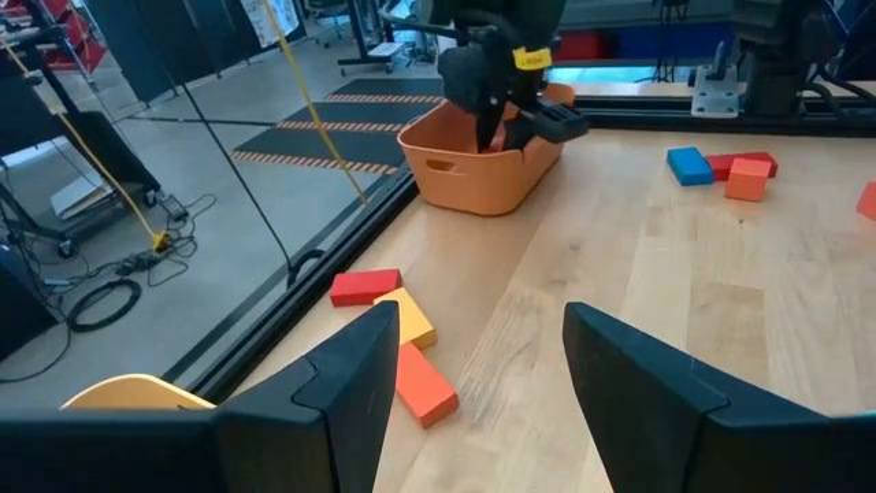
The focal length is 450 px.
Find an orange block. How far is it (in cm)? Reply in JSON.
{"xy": [424, 389], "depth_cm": 29.5}
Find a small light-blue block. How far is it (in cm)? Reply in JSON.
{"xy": [689, 165], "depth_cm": 46.4}
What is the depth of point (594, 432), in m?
0.091
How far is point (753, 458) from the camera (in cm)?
5.1
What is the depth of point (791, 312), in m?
0.313
